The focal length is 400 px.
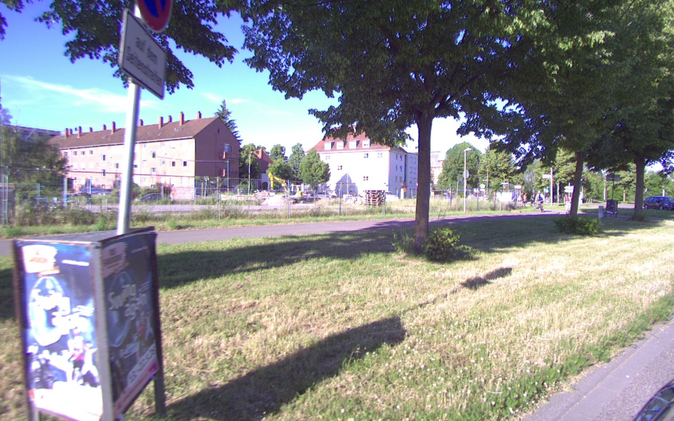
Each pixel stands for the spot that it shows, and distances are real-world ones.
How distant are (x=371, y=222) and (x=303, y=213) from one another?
3576 mm

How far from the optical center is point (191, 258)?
859 centimetres

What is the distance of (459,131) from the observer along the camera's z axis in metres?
12.4

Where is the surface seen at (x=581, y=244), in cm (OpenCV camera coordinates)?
(693, 93, 1117)

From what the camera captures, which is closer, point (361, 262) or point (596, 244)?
point (361, 262)

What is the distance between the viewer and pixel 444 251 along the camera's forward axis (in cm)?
931

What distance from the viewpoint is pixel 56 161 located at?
63.0 meters

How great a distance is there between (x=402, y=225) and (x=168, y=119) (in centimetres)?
6560

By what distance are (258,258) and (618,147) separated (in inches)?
796

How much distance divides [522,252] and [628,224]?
12412 millimetres

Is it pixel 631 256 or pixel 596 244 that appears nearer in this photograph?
pixel 631 256

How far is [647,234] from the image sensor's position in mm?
13577

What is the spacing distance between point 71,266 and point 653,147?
83.2 feet

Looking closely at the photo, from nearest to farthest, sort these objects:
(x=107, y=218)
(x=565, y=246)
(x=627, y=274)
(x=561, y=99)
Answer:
(x=627, y=274)
(x=565, y=246)
(x=561, y=99)
(x=107, y=218)

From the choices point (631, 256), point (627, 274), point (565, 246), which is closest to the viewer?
point (627, 274)

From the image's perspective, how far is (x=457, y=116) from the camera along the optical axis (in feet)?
34.2

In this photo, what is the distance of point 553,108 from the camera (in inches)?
537

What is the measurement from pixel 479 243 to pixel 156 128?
6922cm

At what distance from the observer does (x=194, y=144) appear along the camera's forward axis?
60.7 metres

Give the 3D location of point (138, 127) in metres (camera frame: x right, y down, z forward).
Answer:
(-36.75, -14.81, 73.94)

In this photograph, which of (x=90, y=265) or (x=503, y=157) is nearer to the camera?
(x=90, y=265)

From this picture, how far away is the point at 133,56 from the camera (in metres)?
2.07

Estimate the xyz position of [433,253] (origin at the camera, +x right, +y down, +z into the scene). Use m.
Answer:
(2.25, 0.96, 9.24)
